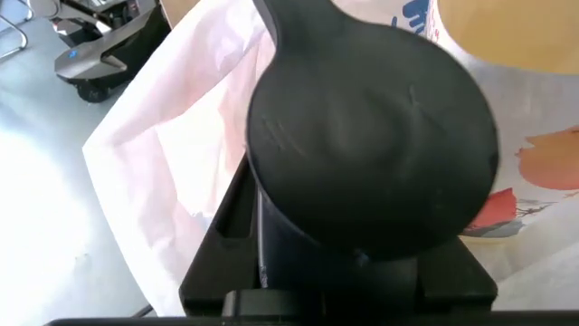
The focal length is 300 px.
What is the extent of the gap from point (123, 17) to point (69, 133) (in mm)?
640

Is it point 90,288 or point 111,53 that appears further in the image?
point 111,53

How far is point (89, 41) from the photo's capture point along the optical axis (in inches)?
59.62

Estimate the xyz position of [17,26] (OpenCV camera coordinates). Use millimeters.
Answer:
(-2092, -1047, 2270)

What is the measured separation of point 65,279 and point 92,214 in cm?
24.5

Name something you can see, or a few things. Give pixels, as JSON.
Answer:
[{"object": "round black lid", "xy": [371, 136]}]

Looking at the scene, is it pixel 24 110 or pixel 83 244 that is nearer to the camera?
pixel 83 244

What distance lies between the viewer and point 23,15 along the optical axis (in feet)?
7.517

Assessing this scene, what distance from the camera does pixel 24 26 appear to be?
231.0cm

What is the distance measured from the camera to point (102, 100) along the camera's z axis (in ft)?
4.946

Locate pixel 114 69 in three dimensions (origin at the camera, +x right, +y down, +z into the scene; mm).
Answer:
(-843, -450, 1422)

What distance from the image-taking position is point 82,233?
1126 millimetres

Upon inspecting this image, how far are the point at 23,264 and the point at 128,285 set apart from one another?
18.79 inches

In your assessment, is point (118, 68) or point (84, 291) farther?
point (118, 68)

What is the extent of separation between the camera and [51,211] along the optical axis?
3.987ft

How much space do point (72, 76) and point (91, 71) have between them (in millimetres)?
89

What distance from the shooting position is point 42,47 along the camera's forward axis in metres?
2.036

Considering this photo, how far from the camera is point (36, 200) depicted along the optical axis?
49.69 inches
